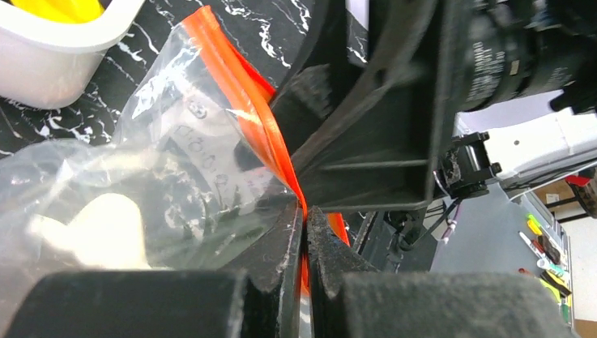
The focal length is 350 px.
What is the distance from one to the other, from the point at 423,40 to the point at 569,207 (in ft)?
6.460

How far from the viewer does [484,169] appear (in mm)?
456

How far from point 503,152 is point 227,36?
40.1 centimetres

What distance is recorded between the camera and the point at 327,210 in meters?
0.165

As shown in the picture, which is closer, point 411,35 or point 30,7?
point 411,35

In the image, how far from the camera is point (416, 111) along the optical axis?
0.500 ft

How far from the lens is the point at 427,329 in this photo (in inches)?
1.20

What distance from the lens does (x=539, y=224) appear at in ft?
2.685

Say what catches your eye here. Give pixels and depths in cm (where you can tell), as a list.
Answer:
- red-orange zipper (247, 102): 13.6 cm
- bag (167, 167)

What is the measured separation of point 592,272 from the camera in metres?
2.138

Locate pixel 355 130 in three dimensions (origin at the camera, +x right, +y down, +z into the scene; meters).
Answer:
(0.025, -0.017, 0.153)

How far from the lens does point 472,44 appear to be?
16.4cm

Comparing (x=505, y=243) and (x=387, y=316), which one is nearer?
(x=387, y=316)

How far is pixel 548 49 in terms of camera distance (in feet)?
0.576

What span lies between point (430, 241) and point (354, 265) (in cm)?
53.1

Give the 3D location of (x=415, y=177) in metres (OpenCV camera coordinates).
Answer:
(0.055, 0.004, 0.164)

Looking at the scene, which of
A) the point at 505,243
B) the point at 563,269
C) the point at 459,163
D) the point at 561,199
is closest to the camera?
the point at 459,163

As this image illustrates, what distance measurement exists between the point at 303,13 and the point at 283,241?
56.4 cm
